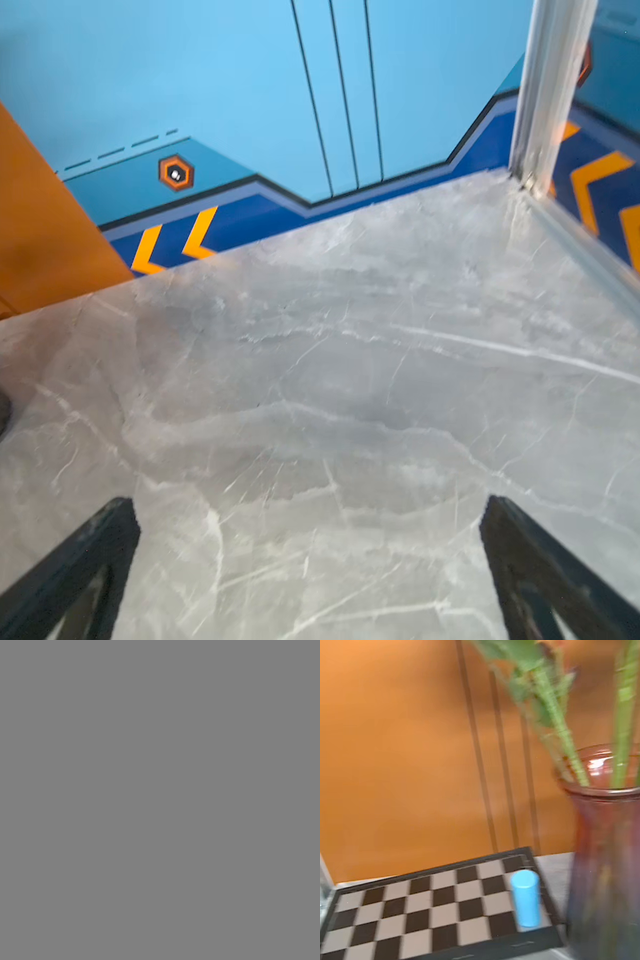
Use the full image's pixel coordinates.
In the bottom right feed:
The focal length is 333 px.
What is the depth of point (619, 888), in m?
0.316
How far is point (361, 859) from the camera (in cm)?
60.4
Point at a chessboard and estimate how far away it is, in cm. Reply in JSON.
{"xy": [422, 921], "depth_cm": 43.5}
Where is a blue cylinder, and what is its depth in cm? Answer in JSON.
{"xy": [524, 896], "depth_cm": 37.4}
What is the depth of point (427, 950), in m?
0.394
